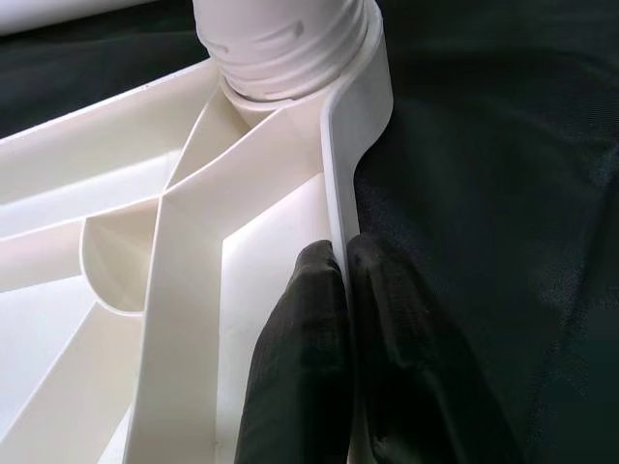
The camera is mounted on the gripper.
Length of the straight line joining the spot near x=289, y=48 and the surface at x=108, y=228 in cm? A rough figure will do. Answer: 9
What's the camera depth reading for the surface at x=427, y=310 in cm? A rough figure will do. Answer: 6
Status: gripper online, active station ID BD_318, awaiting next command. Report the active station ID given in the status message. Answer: BD_318
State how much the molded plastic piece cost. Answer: Can't tell from the photo
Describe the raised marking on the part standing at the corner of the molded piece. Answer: It has raised ridges running around it like a screw thread.
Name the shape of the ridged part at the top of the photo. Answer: Cylindrical
